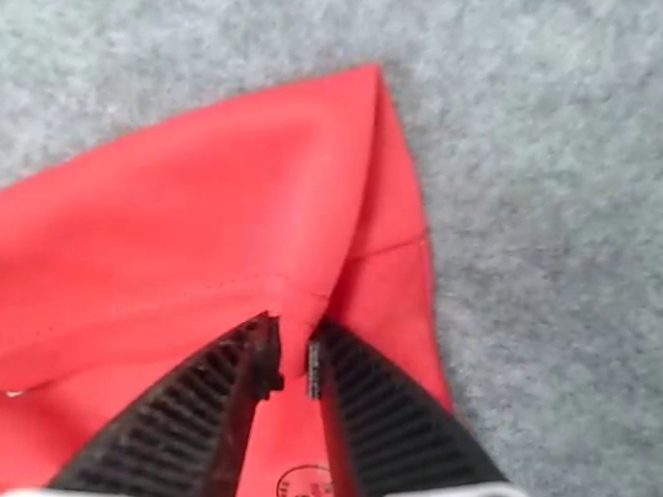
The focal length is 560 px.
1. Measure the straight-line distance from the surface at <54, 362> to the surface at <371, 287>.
That's roughly 85 mm.
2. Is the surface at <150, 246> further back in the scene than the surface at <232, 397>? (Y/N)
Y
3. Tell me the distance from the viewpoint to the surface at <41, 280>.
It's 132 mm away.
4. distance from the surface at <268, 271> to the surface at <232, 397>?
I get 37 mm.
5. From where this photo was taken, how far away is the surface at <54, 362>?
Depth: 144 mm.
